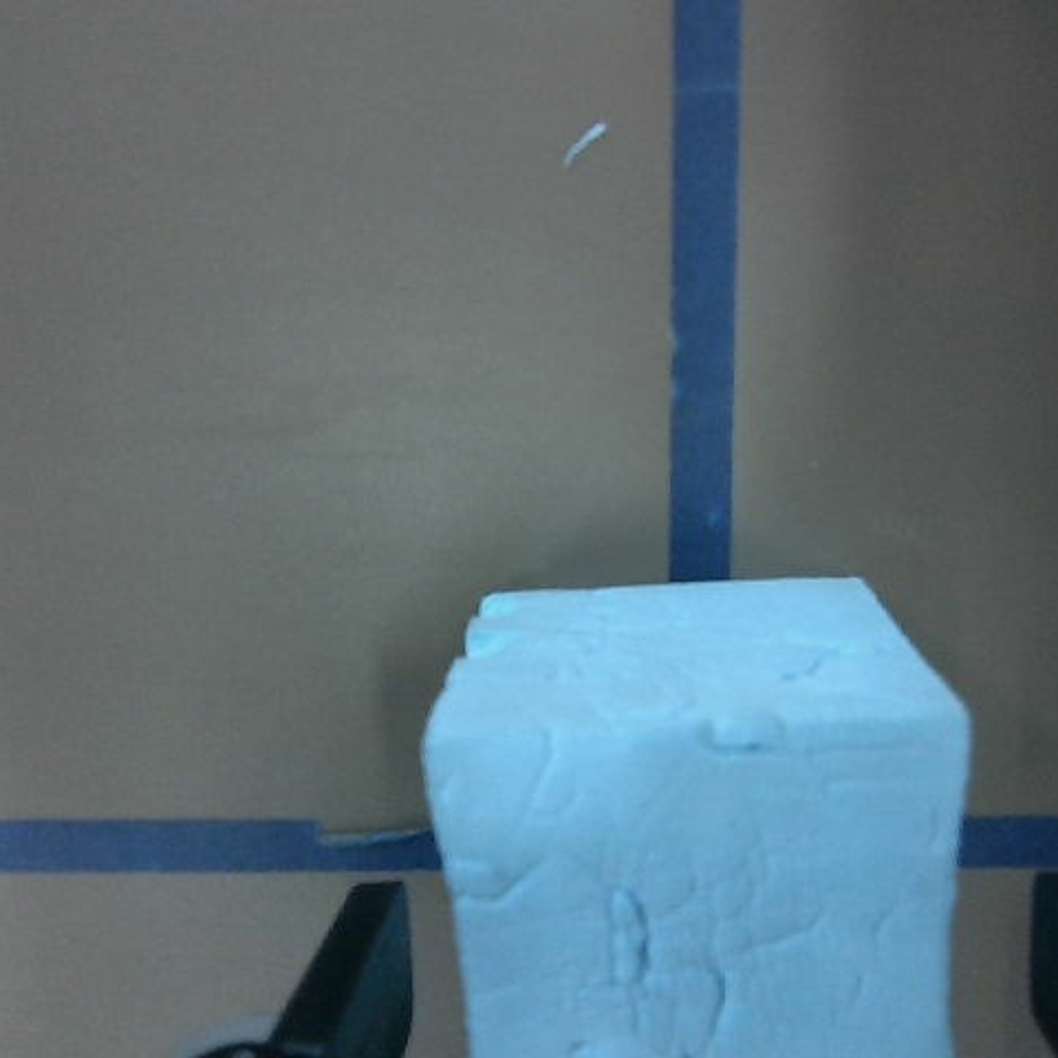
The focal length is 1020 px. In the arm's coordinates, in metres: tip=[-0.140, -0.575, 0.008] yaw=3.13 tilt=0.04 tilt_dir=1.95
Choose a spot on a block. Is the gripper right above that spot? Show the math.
Block: pixel (699, 783)
Spot straight below the gripper: (704, 847)
Error right in the picture ≈ -0.005 m
Error up in the picture ≈ 0.038 m
Picture right, in the arm's axes = (cos(yaw), sin(yaw)) = (cos(3.13), sin(3.13)) = (-1.000, 0.012)
Picture up, in the arm's axes = (-sin(yaw), cos(yaw)) = (-0.012, -1.000)
Move = error right × picture right + error up × picture up = -0.005 × (-1.000, 0.012) + 0.038 × (-0.012, -1.000) = (0.005, -0.038) m
Target = tip + move = (-0.140, -0.575) + (0.005, -0.038) = (-0.135, -0.613) m
Distance to move = √(0.005² + (-0.038)²) = 0.038 m
Lined up (within 0.02 m)? 0.038 ≥ 0.02, so no
